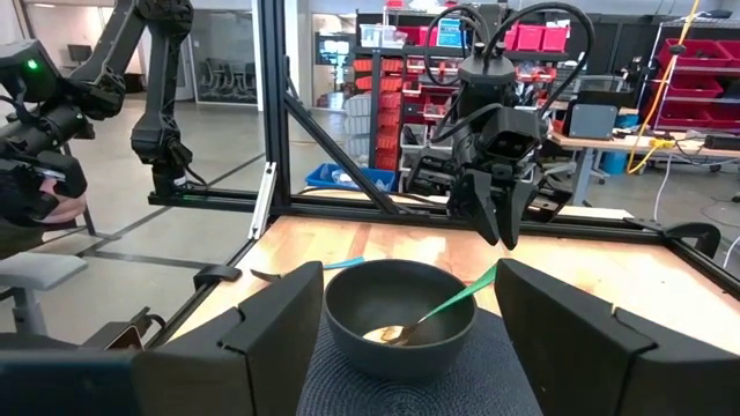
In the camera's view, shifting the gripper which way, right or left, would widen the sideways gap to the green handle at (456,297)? Left.
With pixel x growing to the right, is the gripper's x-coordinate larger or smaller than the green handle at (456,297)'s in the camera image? Smaller.
